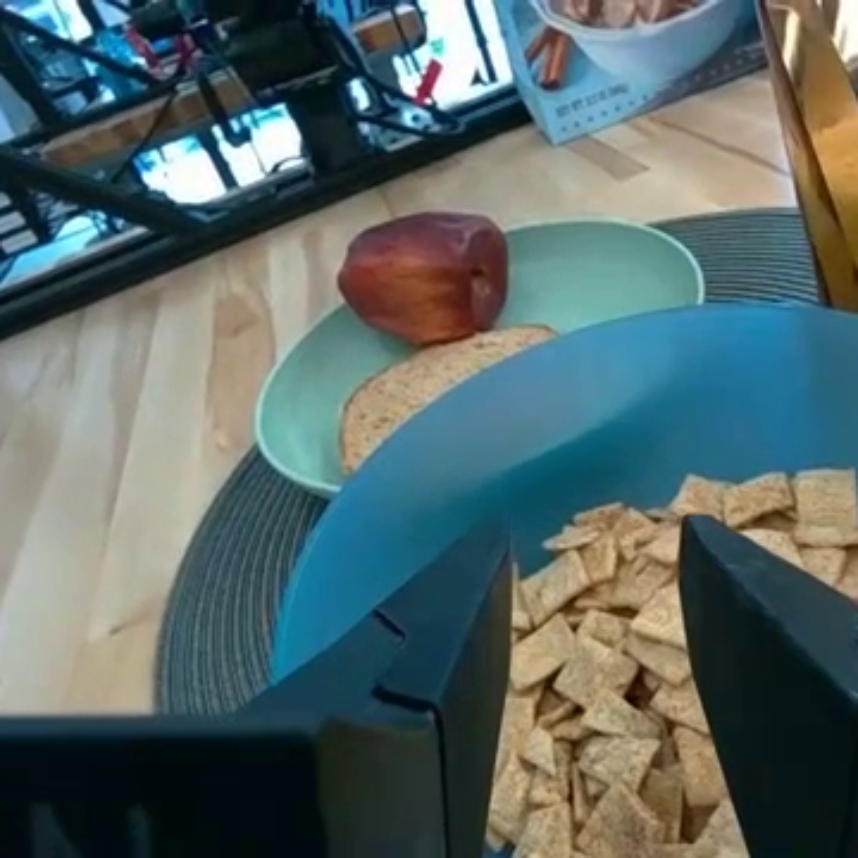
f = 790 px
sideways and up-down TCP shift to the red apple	Left 6.1 cm; up 0.2 cm.
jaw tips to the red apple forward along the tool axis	25.2 cm.
